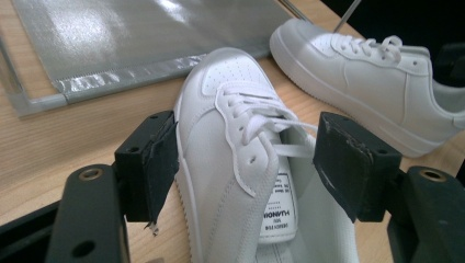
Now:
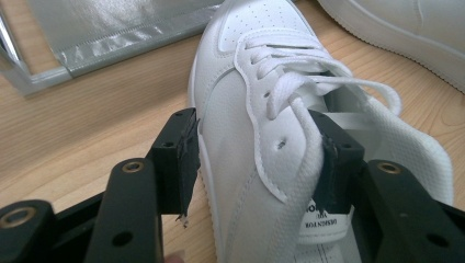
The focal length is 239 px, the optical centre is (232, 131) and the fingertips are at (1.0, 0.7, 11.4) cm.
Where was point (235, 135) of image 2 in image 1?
[215, 157]
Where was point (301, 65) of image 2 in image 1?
[264, 110]
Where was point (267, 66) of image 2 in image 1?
[240, 109]
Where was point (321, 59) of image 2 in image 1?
[278, 107]
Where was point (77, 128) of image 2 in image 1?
[69, 149]
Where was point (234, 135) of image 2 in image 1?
[214, 157]
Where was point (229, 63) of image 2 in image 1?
[211, 104]
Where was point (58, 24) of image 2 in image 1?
[57, 57]
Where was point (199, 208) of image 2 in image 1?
[176, 222]
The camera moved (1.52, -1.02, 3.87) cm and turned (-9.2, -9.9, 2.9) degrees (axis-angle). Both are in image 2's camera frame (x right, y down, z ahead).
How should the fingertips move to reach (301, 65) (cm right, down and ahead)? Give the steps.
Match in image 1: (264, 110)
Lens distortion: small
Corrected for the turn = (264, 110) rotated by (9.2, 9.9, -2.9) degrees = (307, 66)
Disparity in x = 307 - 301 = 6 px, too small to triangulate
Estimated depth ~ 11.6 cm
Right of the camera = (x - centre x) * depth / focal length = (301 - 232) * 11.6 / 239 = 3.3 cm
Down from the camera = (y - centre y) * depth / focal length = (65 - 131) * 11.6 / 239 = -3.2 cm
Offset = (right, down, depth) - fingertips = (3.3, -3.2, 11.6) - (1.0, 0.7, 11.4) = (2.3, -3.9, 0.2) cm
If I closed now, would that point be between the fingertips? no
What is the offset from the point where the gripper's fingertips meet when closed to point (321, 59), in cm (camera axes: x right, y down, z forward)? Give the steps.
Match in image 1: (278, 107)
Lens distortion: small
Corrected for the turn = (278, 107) rotated by (9.2, 9.9, -2.9) degrees = (323, 61)
Disparity in x = 323 - 321 = 2 px, too small to triangulate
Estimated depth ~ 11.7 cm
Right of the camera = (x - centre x) * depth / focal length = (321 - 232) * 11.7 / 239 = 4.4 cm
Down from the camera = (y - centre y) * depth / focal length = (59 - 131) * 11.7 / 239 = -3.5 cm
Offset = (right, down, depth) - fingertips = (4.4, -3.5, 11.7) - (1.0, 0.7, 11.4) = (3.4, -4.2, 0.3) cm
If I closed now, would that point be between the fingertips? no
